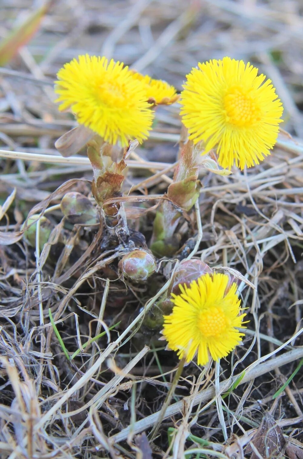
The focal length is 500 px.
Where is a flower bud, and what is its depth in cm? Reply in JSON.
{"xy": [188, 273], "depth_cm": 12.9}
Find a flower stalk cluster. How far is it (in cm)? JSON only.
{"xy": [176, 202], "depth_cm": 14.6}
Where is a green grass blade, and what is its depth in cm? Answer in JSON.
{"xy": [93, 340], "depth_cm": 13.3}
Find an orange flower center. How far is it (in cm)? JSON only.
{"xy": [241, 108], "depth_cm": 12.2}
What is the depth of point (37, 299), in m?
0.146
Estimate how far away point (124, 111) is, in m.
0.118
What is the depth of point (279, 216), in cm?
17.0
